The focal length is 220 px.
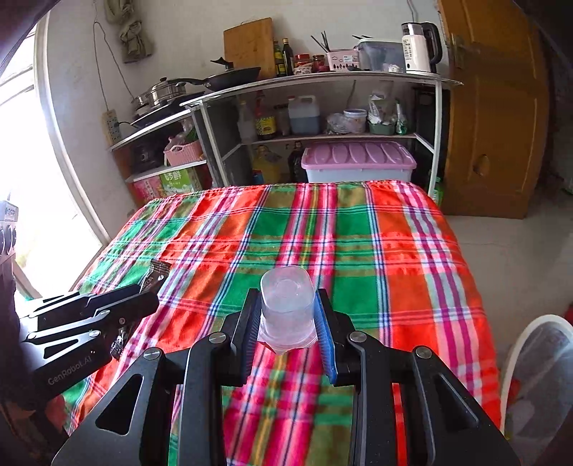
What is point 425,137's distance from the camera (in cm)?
84.8

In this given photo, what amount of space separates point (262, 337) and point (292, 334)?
20 millimetres

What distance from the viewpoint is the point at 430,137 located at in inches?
31.41

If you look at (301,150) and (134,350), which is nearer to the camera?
(134,350)

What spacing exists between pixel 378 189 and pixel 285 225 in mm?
154

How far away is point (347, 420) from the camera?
0.110m

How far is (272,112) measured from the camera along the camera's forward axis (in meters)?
1.041

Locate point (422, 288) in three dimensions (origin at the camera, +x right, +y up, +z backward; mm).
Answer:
(130, -45, -176)

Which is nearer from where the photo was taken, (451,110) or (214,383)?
(214,383)

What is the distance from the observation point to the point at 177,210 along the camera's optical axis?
15.11 inches

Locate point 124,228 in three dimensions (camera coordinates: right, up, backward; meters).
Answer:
(-0.349, 0.029, -0.390)

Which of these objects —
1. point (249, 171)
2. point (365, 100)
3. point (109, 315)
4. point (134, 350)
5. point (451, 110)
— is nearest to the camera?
point (109, 315)

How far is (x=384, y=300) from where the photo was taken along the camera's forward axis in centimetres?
17.9

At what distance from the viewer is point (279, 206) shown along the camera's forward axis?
1.053ft

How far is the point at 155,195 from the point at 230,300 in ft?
4.314

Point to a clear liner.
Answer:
(537, 376)

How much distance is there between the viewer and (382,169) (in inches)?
33.23

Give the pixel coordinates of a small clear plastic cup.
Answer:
[287, 305]

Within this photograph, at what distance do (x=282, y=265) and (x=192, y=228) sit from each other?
0.175 m
